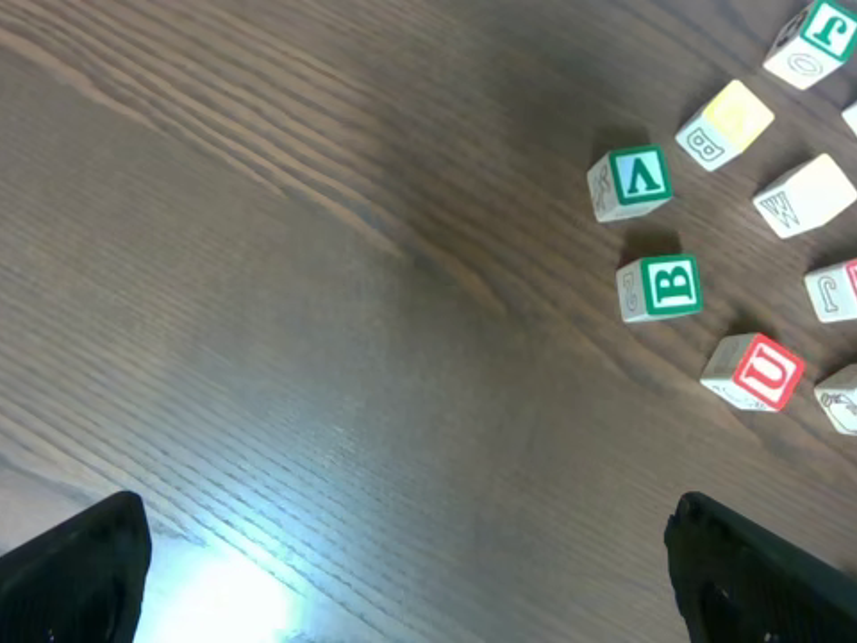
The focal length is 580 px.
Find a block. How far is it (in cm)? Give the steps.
Position in the image: (731, 122)
Opposite edges: (703, 106), (745, 148)
Size in the image = sqrt((745 - 703)^2 + (148 - 106)^2) = 59 px
Physical size ≈ 3.1 cm
Distance from the camera = focal length * physical size / size in the image = 580 * 3.1 / 59 = 30.5 cm
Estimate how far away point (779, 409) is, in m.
0.291
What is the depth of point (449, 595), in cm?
30.1
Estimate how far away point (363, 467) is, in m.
0.306
